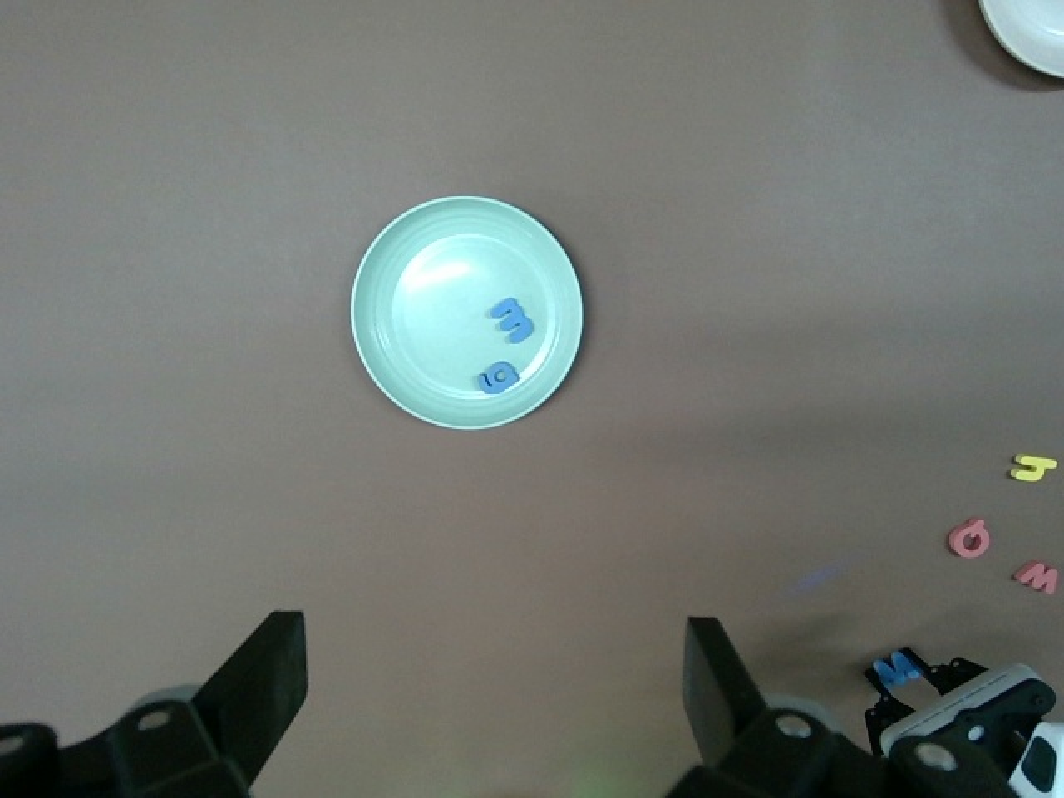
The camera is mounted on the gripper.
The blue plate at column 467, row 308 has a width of 19.8cm.
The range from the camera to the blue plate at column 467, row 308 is 57.2cm.
